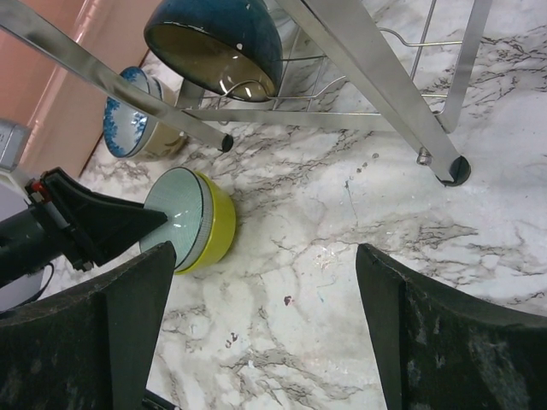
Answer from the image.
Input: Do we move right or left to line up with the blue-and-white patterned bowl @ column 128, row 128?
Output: left
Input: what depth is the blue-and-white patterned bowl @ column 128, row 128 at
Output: 45.9 cm
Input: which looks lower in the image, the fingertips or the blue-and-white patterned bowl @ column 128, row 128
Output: the fingertips
